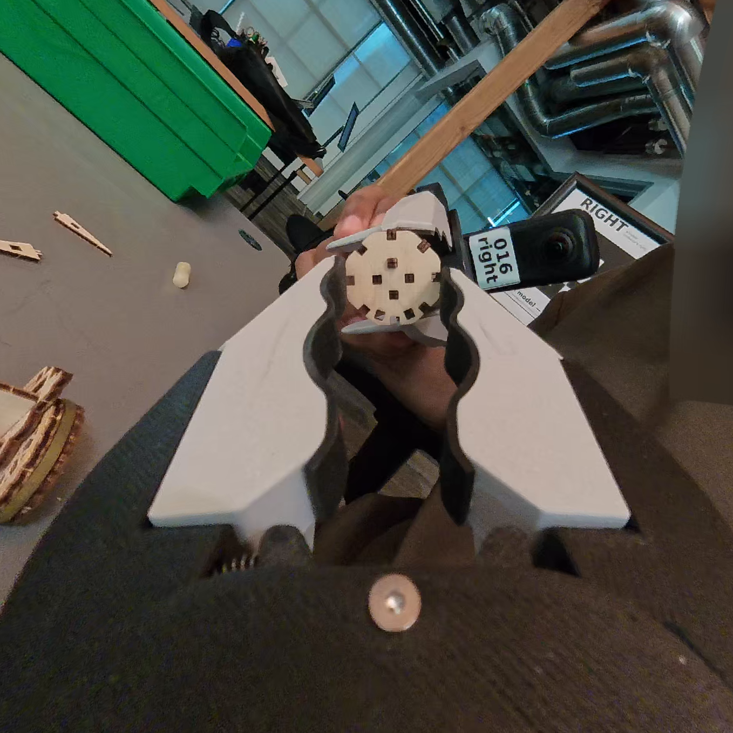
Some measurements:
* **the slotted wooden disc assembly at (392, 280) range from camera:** 144 mm
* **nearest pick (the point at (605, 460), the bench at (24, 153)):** the point at (605, 460)
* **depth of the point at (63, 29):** 334 mm
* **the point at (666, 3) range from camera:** 1740 mm
